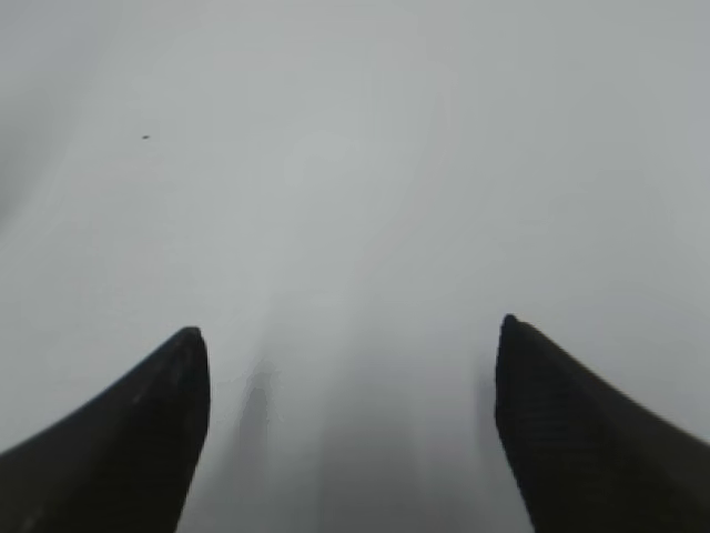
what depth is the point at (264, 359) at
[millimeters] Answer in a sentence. The camera is 166 millimeters from the point at (264, 359).
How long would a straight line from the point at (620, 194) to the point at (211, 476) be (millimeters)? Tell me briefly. Approximately 161 millimeters.
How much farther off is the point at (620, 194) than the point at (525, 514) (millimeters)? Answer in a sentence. The point at (620, 194) is 62 millimeters farther back.
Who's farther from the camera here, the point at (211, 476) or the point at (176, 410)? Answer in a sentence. The point at (211, 476) is more distant.
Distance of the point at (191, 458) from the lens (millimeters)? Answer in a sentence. The point at (191, 458) sits about 109 millimeters away.
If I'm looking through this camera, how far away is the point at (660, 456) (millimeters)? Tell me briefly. Roughly 71 millimeters from the viewpoint.
